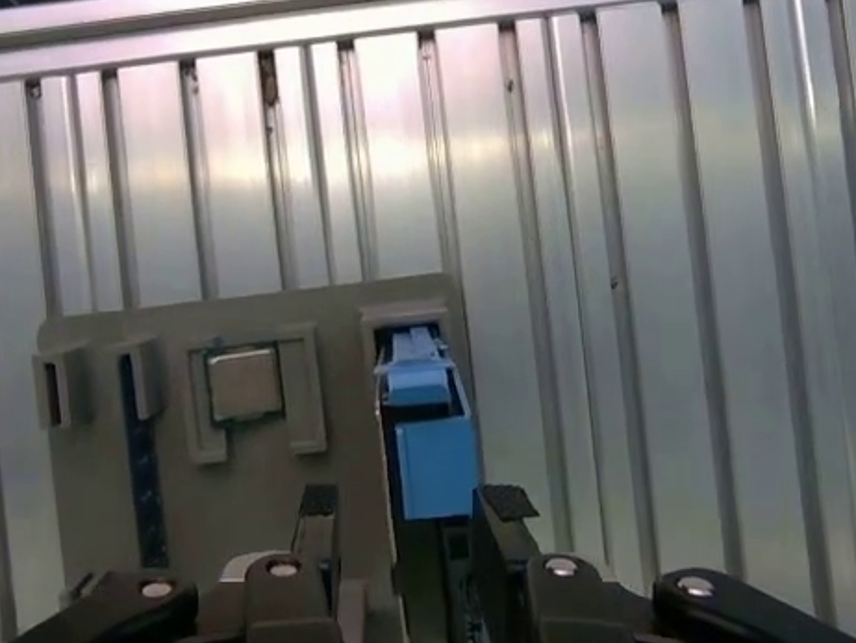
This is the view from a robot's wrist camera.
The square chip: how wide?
about 3.3 cm
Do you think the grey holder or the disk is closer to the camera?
the disk
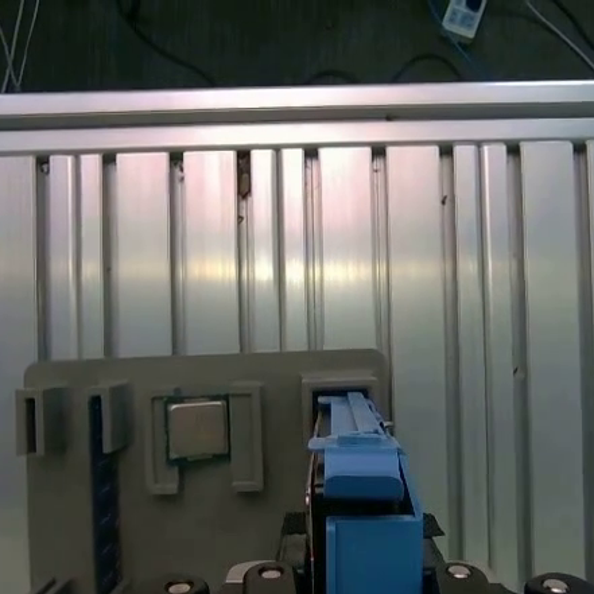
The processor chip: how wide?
about 3.2 cm
